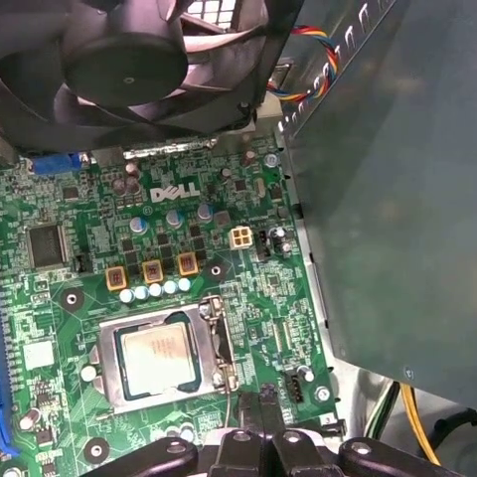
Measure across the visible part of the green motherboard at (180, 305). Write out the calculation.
Real size ≈ 16.0 cm
Edge pixels: (2, 322), (309, 293)
Size in the image = √((309 - 2)² + (322 - 293)²) = 308 px
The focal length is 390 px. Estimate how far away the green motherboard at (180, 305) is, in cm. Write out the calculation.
Depth = focal length · real size / size in the image = 390 · 16.0 / 308 = 20.3 cm
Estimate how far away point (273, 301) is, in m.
0.216
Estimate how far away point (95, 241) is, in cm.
20.6
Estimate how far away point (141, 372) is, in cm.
19.5
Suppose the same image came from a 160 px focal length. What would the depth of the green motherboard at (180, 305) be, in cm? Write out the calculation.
Depth = focal length · real size / size in the image = 160 · 16.0 / 308 = 8.3 cm
